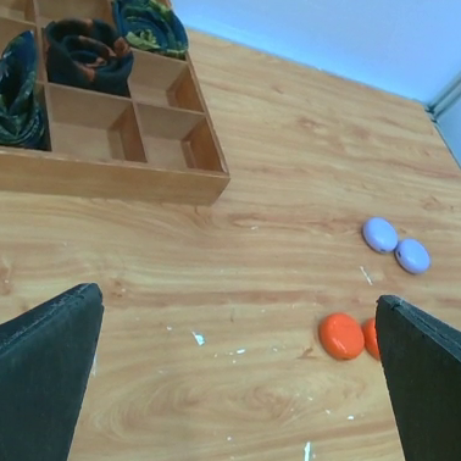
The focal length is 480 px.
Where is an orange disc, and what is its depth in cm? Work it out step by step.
Position in the image: (342, 337)
Edges: (324, 319), (359, 354)
Size in pixels = √((359 − 324)² + (354 − 319)²) = 49 px
True size ≈ 4.9 cm
Depth = focal length × true size ÷ size in pixels = 480 × 4.9 ÷ 49 = 48.0 cm
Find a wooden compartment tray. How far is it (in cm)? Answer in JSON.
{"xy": [168, 139], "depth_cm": 53.5}
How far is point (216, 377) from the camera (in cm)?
40.7
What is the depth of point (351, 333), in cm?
48.3
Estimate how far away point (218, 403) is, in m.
0.395
